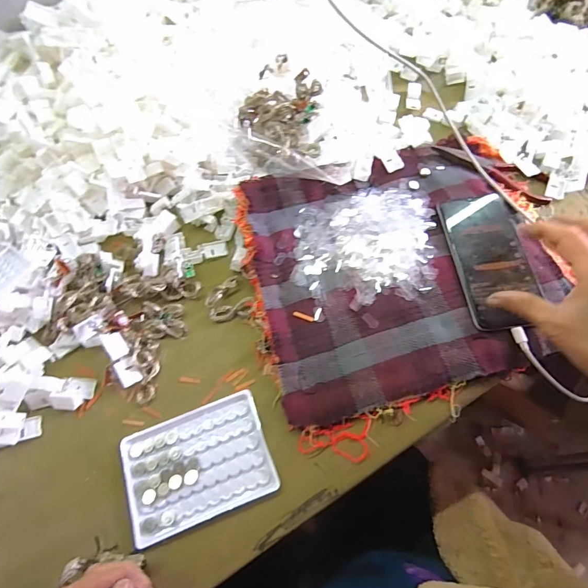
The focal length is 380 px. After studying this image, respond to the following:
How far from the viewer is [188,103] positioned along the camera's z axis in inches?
19.83

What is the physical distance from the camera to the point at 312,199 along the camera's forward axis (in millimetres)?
459

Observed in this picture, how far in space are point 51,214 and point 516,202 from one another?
1.771 feet

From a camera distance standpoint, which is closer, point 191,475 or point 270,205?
point 191,475

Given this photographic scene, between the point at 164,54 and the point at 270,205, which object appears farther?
the point at 164,54

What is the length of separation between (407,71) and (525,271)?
0.370 m

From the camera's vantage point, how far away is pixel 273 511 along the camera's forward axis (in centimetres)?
33.2

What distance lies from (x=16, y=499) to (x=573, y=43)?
872 mm

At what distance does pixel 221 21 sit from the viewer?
1.748ft

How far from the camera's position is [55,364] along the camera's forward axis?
40.0cm

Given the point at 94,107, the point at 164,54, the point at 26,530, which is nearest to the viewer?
the point at 26,530

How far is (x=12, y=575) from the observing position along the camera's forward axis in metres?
0.329

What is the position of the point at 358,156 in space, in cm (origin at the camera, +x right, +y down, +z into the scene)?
(8.3, -17.7, 48.9)

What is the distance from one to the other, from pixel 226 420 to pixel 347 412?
11.8 centimetres

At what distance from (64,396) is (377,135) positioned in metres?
0.484

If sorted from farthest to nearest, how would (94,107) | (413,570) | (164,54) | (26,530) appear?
1. (164,54)
2. (94,107)
3. (413,570)
4. (26,530)

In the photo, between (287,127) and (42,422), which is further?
(287,127)

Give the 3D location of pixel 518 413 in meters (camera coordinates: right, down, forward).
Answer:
(0.629, 0.337, 1.067)

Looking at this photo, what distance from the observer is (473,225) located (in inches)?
16.81

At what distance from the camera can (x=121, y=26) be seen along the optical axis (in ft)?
1.590

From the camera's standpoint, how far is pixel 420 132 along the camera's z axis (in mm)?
511

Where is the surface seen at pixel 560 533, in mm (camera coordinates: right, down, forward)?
(664, 596, 948)

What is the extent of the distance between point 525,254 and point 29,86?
1.993ft
